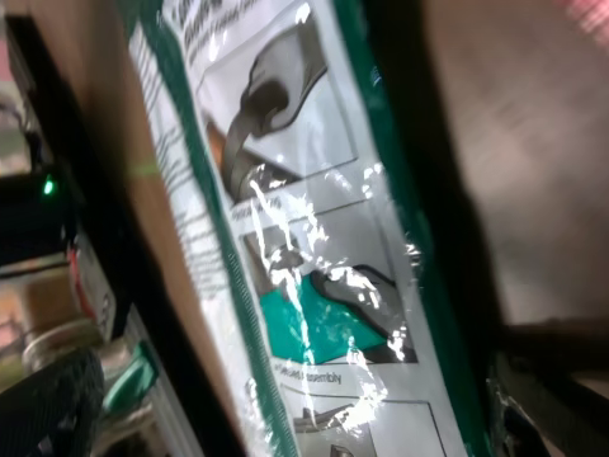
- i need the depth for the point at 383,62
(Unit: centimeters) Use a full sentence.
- In this image, the depth of the point at 383,62 is roughly 10 centimeters.
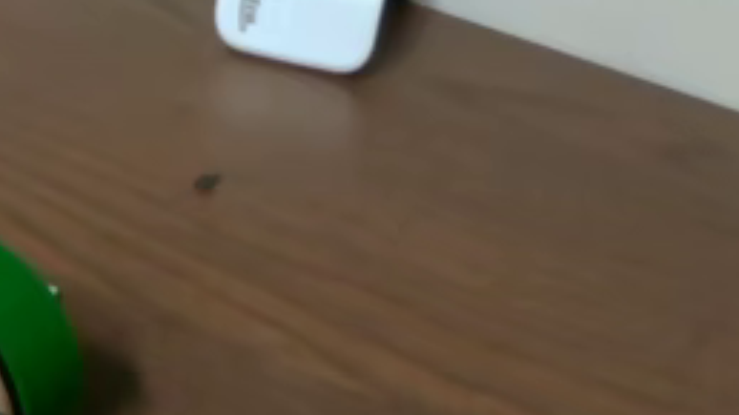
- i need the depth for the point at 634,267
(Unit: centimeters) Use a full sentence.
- In this image, the depth of the point at 634,267 is roughly 41 centimeters.
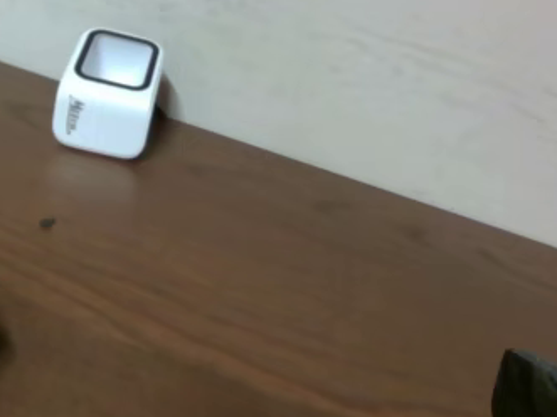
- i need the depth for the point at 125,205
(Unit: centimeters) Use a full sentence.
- In this image, the depth of the point at 125,205 is roughly 43 centimeters.
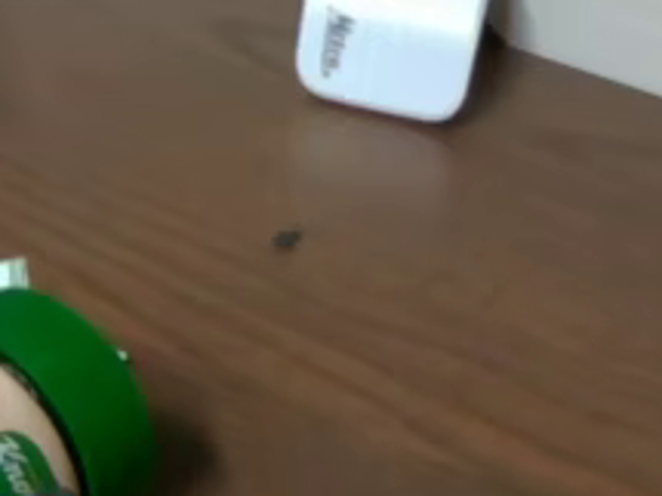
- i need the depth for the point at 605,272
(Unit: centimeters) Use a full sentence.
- In this image, the depth of the point at 605,272 is roughly 42 centimeters.
